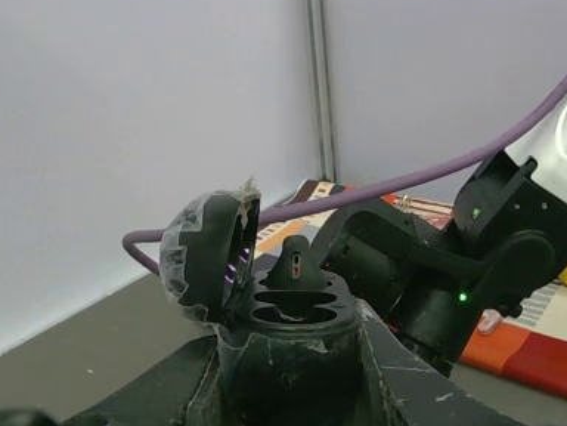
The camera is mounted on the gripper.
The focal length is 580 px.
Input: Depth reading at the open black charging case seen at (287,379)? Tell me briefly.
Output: 4.2 inches or so.
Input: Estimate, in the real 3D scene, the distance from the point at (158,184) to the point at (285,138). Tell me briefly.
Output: roughly 10.8 inches
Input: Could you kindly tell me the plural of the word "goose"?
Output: It's "geese".
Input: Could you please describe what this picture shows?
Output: A small black case sits in front of the camera, with a purple cable, dark robotic-looking parts and a colourful patterned cloth behind it, near pale walls.
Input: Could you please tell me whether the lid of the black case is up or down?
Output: The lid is up, so the case is open.
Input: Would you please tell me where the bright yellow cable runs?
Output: The cable is purple, not yellow; it runs behind the case to the upper right.
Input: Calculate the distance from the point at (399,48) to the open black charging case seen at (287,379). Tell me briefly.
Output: Roughly 34.8 inches.
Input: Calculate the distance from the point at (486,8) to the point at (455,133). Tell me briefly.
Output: ~7.5 inches
